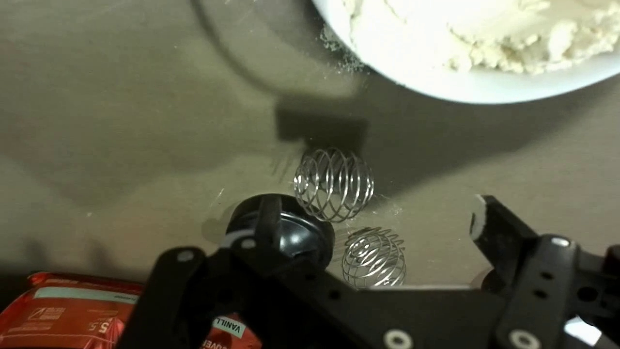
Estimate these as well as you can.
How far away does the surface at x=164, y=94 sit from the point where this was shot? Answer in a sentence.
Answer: The range from the camera to the surface at x=164, y=94 is 24.9 cm.
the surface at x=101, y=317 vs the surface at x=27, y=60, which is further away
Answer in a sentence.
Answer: Between the surface at x=101, y=317 and the surface at x=27, y=60, the more distant from the lens is the surface at x=101, y=317.
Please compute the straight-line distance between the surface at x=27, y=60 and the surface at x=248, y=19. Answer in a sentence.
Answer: The segment joining the surface at x=27, y=60 and the surface at x=248, y=19 has a length of 16.4 cm.
